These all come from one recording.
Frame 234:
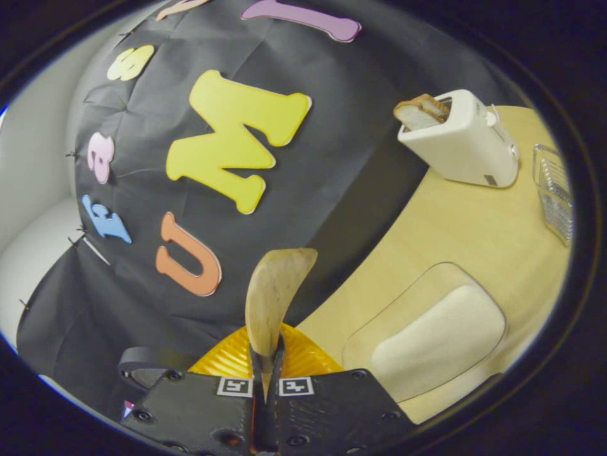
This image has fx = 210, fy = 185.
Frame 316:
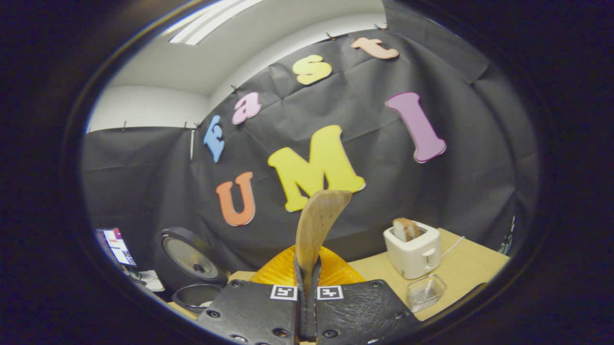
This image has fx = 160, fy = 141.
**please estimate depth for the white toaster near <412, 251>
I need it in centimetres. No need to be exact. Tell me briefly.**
The white toaster near <412, 251> sits 31cm from the camera.

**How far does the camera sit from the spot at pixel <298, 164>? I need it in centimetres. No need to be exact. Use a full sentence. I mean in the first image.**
The image puts the spot at pixel <298, 164> at a depth of 50cm.

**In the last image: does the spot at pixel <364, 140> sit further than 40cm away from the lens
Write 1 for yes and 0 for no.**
1

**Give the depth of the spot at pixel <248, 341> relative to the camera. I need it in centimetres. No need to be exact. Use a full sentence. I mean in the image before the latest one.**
From the look of it, the spot at pixel <248, 341> is 10cm from the camera.

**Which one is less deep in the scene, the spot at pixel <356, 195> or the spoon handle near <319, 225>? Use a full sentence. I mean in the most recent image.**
Between the spot at pixel <356, 195> and the spoon handle near <319, 225>, the one that comes first in depth is the spoon handle near <319, 225>.

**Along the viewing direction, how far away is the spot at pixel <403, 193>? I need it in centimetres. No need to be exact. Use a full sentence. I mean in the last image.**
From the look of it, the spot at pixel <403, 193> is 52cm from the camera.

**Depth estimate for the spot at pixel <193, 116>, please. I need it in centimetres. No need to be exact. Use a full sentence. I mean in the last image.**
The distance between the lens and the spot at pixel <193, 116> is 136cm.

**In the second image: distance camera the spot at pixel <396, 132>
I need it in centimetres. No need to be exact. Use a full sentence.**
The camera sees the spot at pixel <396, 132> at a depth of 50cm.

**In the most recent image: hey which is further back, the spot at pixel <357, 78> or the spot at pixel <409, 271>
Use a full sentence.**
Comparing the spot at pixel <409, 271> and the spot at pixel <357, 78>, the more distant object is the spot at pixel <357, 78>.

